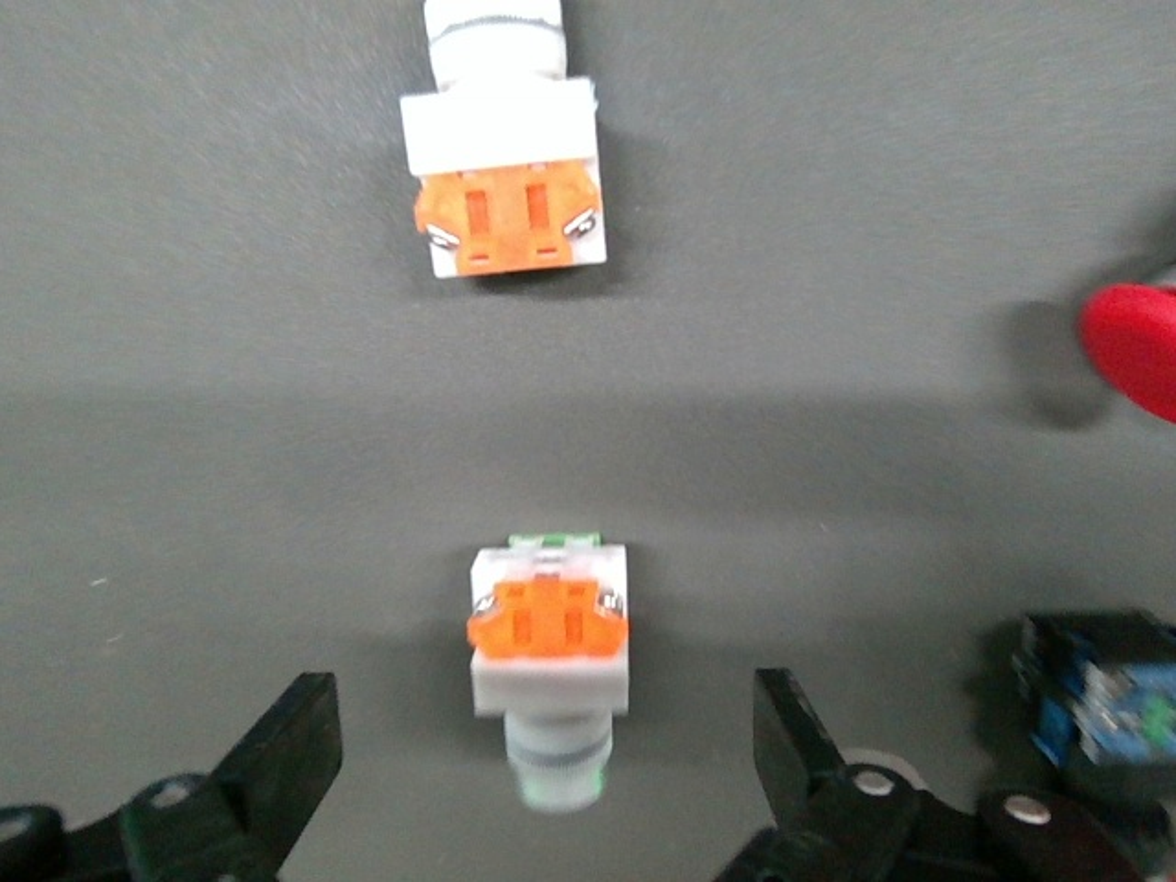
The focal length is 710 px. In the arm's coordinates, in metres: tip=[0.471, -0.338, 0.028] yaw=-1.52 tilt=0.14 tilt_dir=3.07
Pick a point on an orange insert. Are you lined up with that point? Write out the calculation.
Orange insert: at (504, 219)
Going straight down, the gripper lands at: (550, 705)
Gap right in the image: about -0.005 m
Gap up in the image: about 0.110 m
Image right, in the arm's axes = (cos(yaw), sin(yaw)) = (cos(-1.52), sin(-1.52)) = (0.051, -0.999)
Image up, in the arm's axes = (-sin(yaw), cos(yaw)) = (0.999, 0.051)
Move = gap right * image right + gap up * image up = -0.005 * (0.051, -0.999) + 0.110 * (0.999, 0.051) = (0.110, 0.011) m
Goal = tip + move = (0.471, -0.338) + (0.110, 0.011) = (0.581, -0.327) m
Length of the move = sqrt(0.110^2 + 0.011^2) = 0.111 m
Lined up (within 0.02 m)? 0.111 >= 0.02, so no
